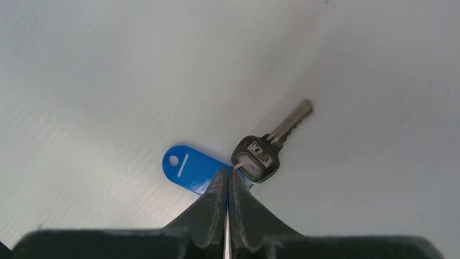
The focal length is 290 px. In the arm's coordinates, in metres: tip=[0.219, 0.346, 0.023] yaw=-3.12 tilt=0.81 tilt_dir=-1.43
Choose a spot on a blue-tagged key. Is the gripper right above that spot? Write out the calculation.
Blue-tagged key: pixel (191, 168)
Going straight down, the gripper lands at: (230, 172)
Offset right in the image ~ -0.022 m
Offset up in the image ~ 0.002 m
Image right, in the arm's axes = (cos(yaw), sin(yaw)) = (cos(-3.12), sin(-3.12)) = (-1.000, -0.022)
Image up, in the arm's axes = (-sin(yaw), cos(yaw)) = (0.022, -1.000)
Move = offset right * image right + offset up * image up = -0.022 * (-1.000, -0.022) + 0.002 * (0.022, -1.000) = (0.022, -0.002) m
Target = tip + move = (0.219, 0.346) + (0.022, -0.002) = (0.241, 0.344) m
Distance to move = sqrt(0.022**2 + (-0.002)**2) = 0.022 m
Lined up (within 0.02 m)? 0.022 >= 0.02, so no
